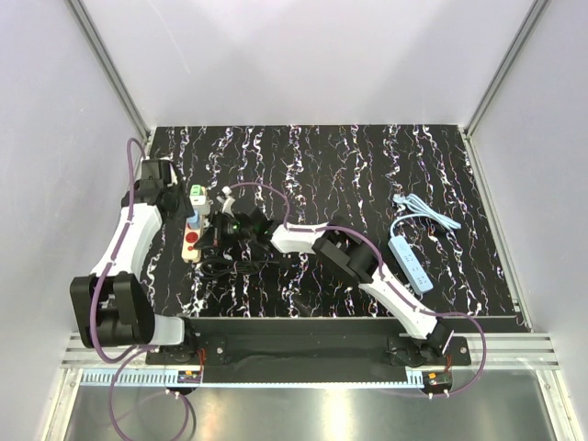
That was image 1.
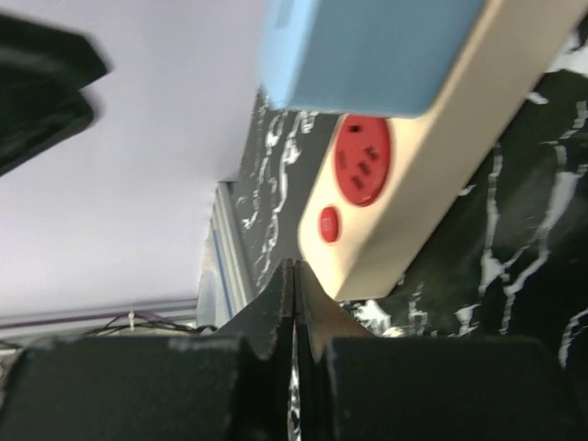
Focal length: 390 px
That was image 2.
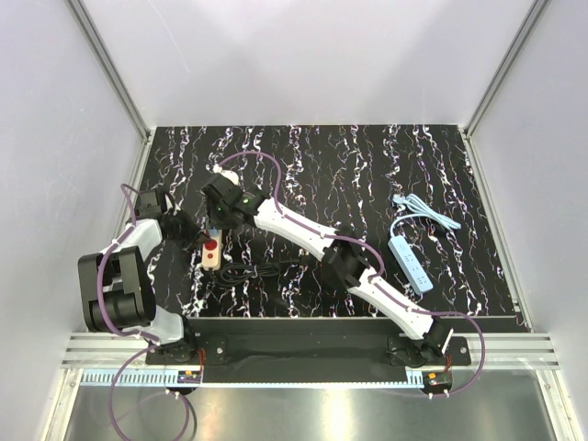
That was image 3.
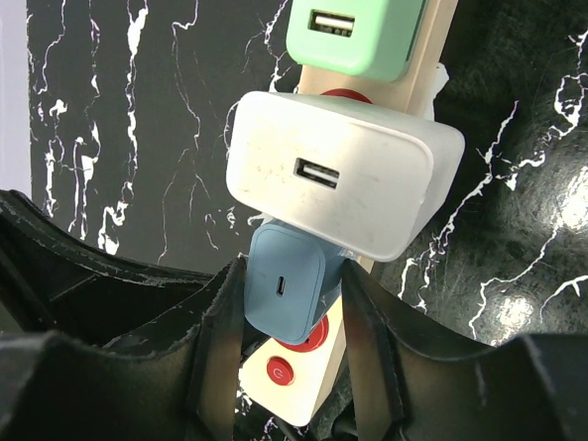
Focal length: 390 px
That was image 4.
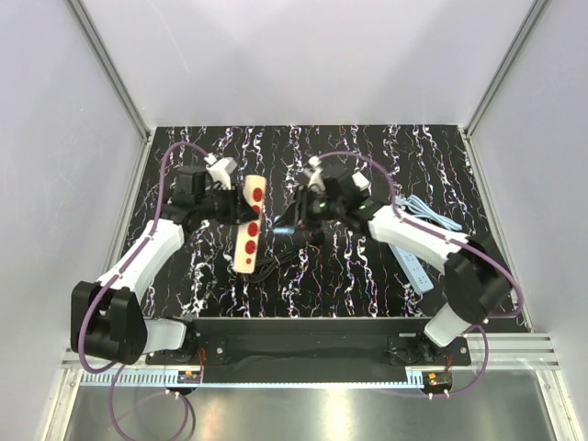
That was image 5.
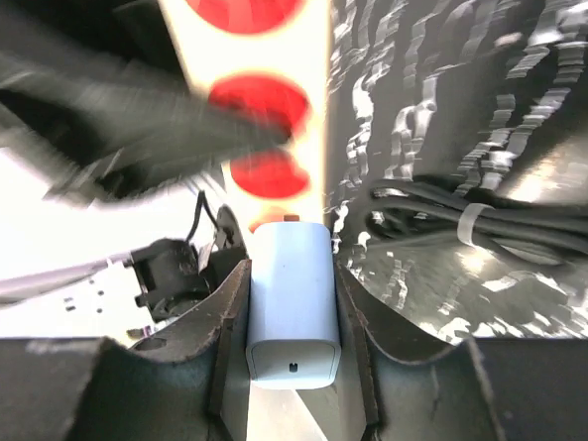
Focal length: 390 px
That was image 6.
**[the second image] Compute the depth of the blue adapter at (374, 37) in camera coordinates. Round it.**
The depth is 8 cm.

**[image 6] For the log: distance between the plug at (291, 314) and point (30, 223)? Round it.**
Straight line: 69 cm.

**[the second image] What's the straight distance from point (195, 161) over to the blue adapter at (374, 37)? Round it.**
Around 43 cm.

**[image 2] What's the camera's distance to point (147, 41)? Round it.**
It's roughly 37 cm from the lens.

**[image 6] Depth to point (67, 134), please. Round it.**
15 cm.

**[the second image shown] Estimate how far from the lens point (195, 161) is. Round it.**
Depth: 49 cm.

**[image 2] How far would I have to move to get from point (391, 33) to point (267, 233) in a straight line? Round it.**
Best guess: 26 cm.

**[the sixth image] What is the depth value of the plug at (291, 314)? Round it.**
It's about 11 cm away.

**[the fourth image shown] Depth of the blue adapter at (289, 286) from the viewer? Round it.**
Around 13 cm.

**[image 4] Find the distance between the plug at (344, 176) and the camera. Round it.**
It's about 9 cm away.

